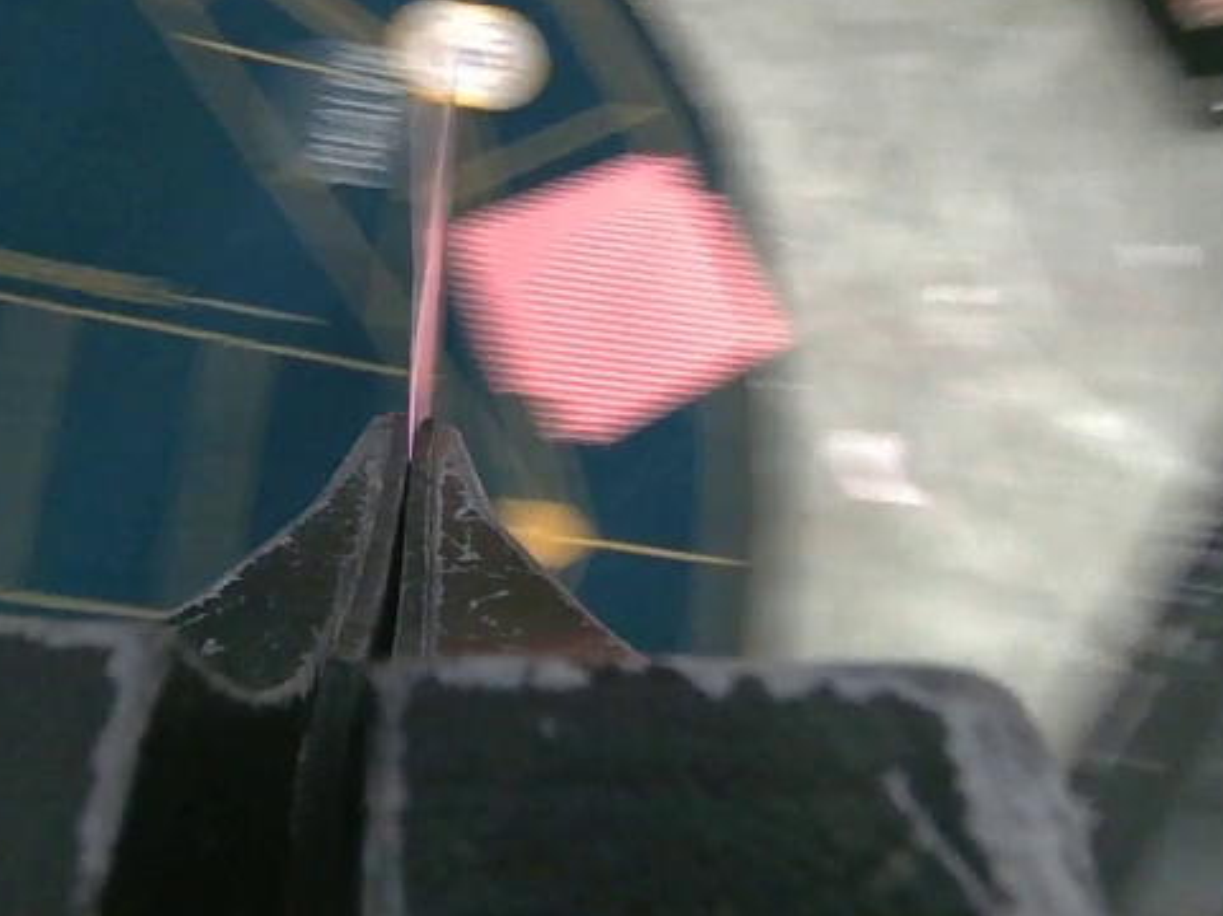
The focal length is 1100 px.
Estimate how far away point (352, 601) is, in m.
0.085
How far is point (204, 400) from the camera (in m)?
0.351
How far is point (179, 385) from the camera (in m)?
0.350
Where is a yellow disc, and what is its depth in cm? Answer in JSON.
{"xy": [568, 533], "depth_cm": 37.2}
